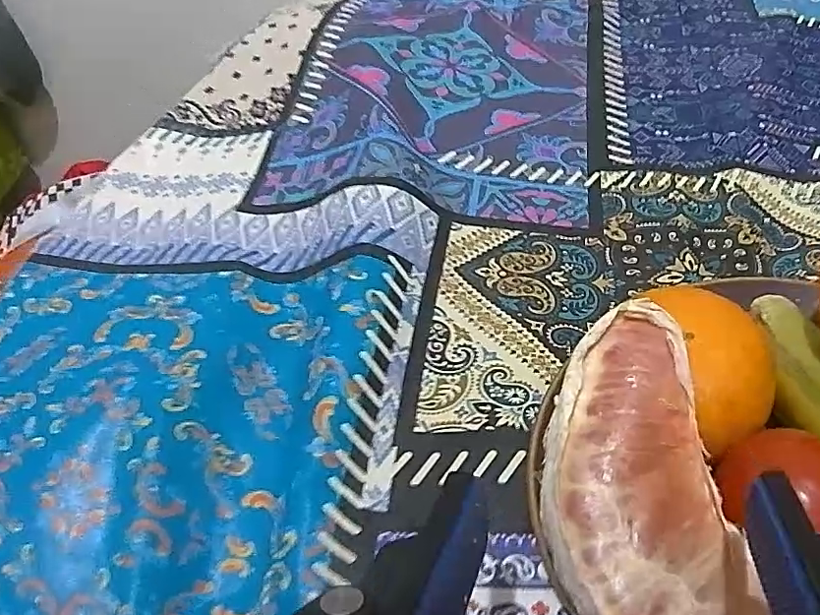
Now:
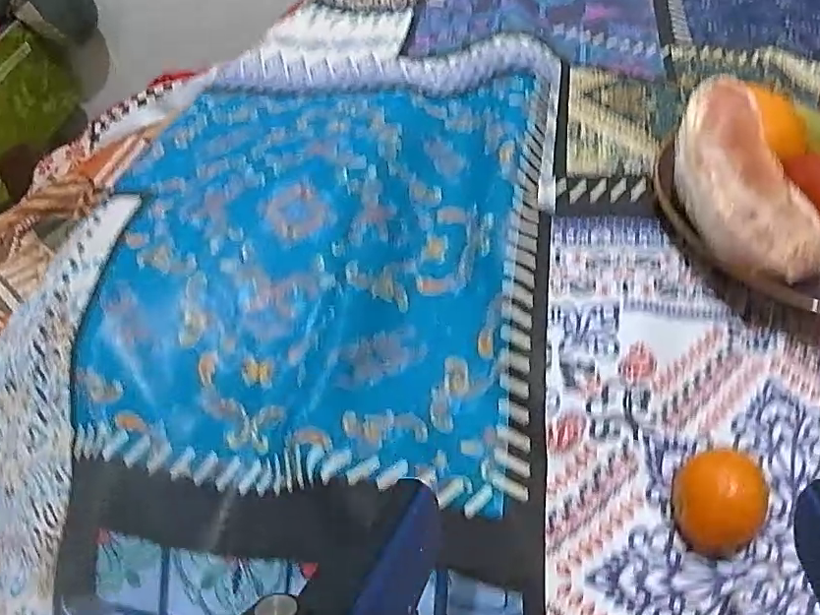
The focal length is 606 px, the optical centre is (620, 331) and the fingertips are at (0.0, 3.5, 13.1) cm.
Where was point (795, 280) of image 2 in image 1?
out of view
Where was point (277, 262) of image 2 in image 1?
[58, 573]
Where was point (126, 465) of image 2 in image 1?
out of view
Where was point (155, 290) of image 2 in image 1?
out of view
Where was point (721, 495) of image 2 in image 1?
out of view
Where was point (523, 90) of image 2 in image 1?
[366, 284]
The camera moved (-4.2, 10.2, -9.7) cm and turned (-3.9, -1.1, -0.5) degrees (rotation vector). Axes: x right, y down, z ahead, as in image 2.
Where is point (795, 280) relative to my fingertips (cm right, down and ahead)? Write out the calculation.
In image 1: out of view, so can't triangulate
Estimated depth ≈ 23.5 cm
Right of the camera ≈ 7.0 cm
Down from the camera ≈ -2.0 cm
Offset = (right, down, depth) - fingertips = (7.0, -2.0, 23.5) - (0.0, 3.5, 13.1) = (7.0, -5.5, 10.4) cm
Between the fingers? no
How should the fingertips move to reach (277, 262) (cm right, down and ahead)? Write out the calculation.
In image 1: (58, 573)
Lens distortion: too large to triangulate
Estimated depth ≈ 23.1 cm
Right of the camera ≈ -14.8 cm
Down from the camera ≈ -3.0 cm
Offset = (right, down, depth) - fingertips = (-14.8, -3.0, 23.1) - (0.0, 3.5, 13.1) = (-14.8, -6.5, 10.0) cm
Between the fingers? no
